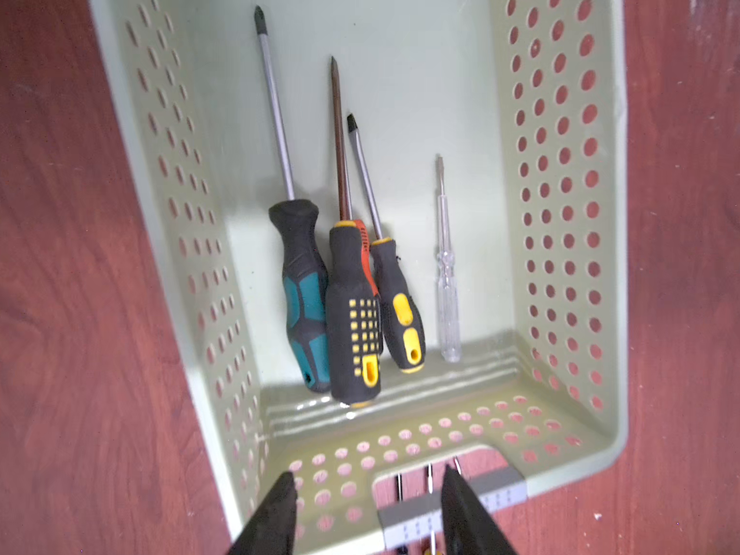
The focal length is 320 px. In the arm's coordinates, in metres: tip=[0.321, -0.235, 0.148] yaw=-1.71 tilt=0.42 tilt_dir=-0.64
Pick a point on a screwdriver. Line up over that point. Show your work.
Screwdriver: pixel (403, 328)
Spot straight below the gripper: (342, 374)
Gap right in the picture ~ 0.043 m
Gap up in the picture ~ 0.016 m
Picture right, in the arm's axes = (cos(yaw), sin(yaw)) = (cos(-1.71), sin(-1.71)) = (-0.139, -0.990)
Picture up, in the arm's axes = (-sin(yaw), cos(yaw)) = (0.990, -0.139)
Move = gap right * picture right + gap up * picture up = 0.043 * (-0.139, -0.990) + 0.016 * (0.990, -0.139) = (0.010, -0.045) m
Goal = tip + move = (0.321, -0.235) + (0.010, -0.045) = (0.331, -0.280) m
Length of the move = sqrt(0.010**2 + (-0.045)**2) = 0.046 m
Lined up already (within 0.02 m)? 0.046 >= 0.02, so no
